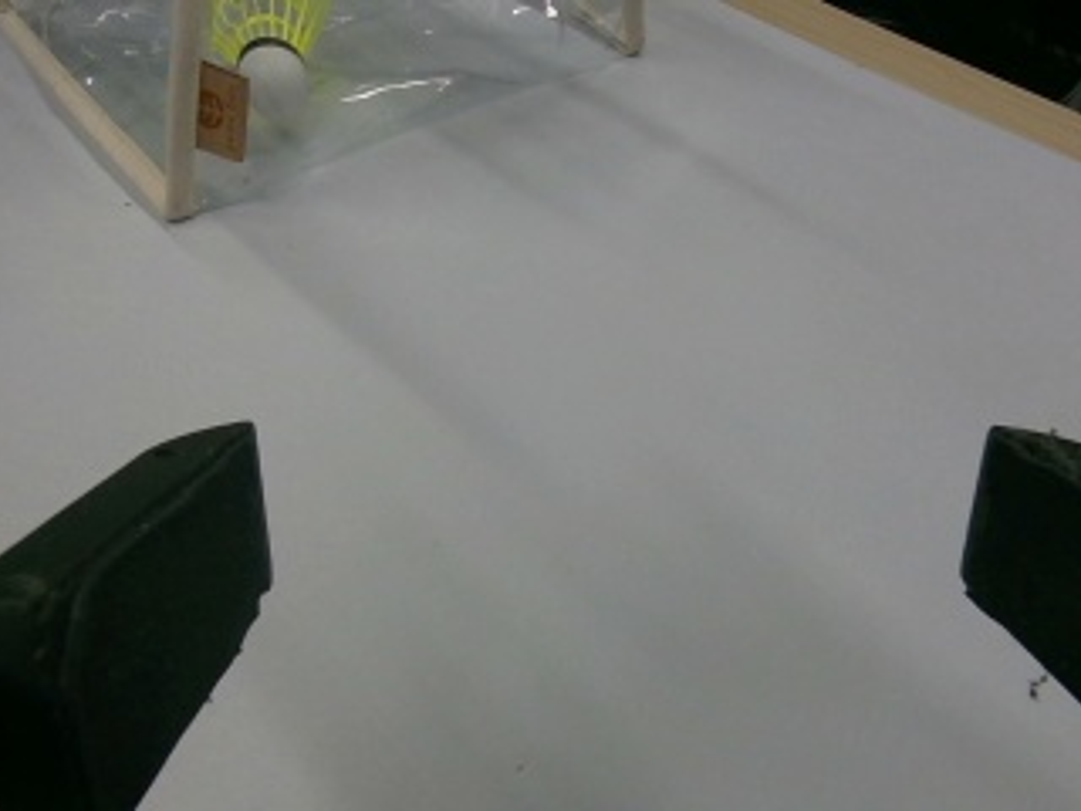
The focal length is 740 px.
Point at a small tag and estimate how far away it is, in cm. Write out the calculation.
Position in the image: (224, 109)
Opposite edges: (220, 153), (225, 68)
Size in pixels = √((225 - 220)² + (153 - 68)²) = 85 px
Physical size ≈ 2.9 cm
Distance from the camera = focal length × physical size / size in pixels = 740 × 2.9 / 85 = 25.2 cm
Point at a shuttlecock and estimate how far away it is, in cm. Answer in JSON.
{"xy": [251, 42], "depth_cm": 29.0}
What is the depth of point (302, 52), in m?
0.31
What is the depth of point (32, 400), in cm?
22.7
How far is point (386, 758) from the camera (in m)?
0.17
